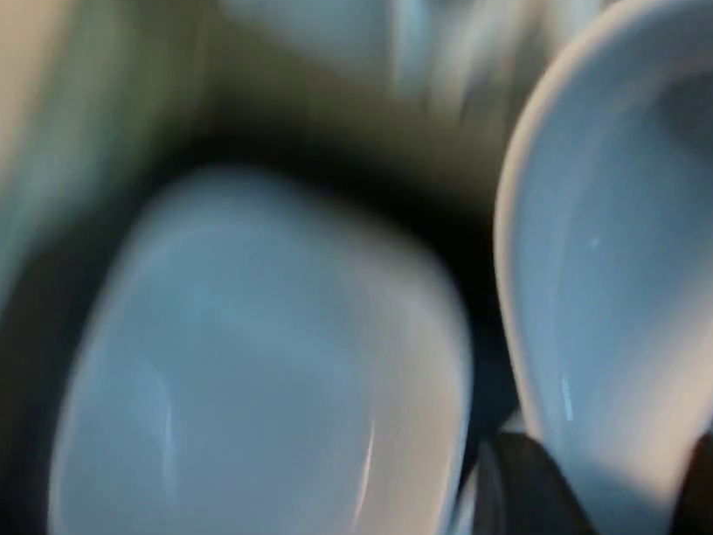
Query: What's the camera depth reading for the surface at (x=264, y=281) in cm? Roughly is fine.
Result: I'd estimate 25 cm.
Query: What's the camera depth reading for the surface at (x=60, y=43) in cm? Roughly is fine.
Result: I'd estimate 29 cm.
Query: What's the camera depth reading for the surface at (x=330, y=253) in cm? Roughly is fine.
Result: I'd estimate 25 cm.
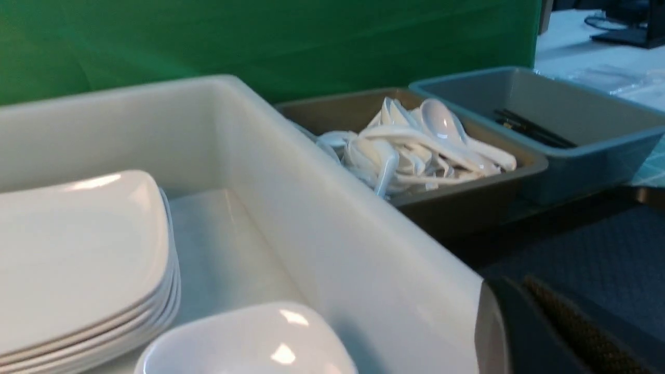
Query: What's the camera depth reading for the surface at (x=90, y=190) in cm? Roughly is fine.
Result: I'd estimate 50 cm.
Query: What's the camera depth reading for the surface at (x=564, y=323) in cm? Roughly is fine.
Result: I'd estimate 9 cm.
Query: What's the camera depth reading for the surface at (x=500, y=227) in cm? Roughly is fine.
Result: I'd estimate 51 cm.
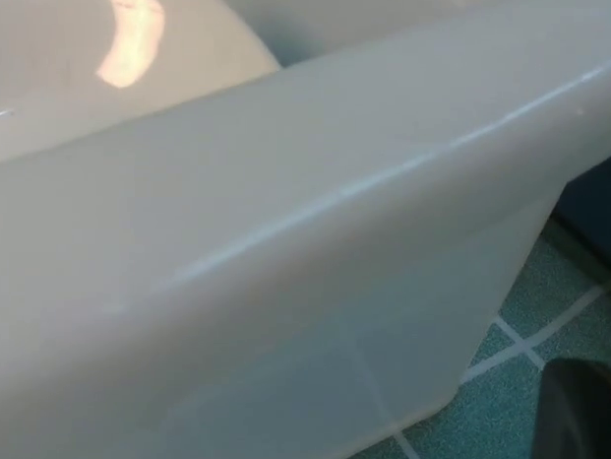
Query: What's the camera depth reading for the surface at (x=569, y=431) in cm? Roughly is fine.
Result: I'd estimate 10 cm.
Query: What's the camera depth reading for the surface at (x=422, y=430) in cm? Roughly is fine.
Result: I'd estimate 24 cm.
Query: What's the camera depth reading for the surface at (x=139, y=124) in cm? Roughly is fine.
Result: I'd estimate 10 cm.
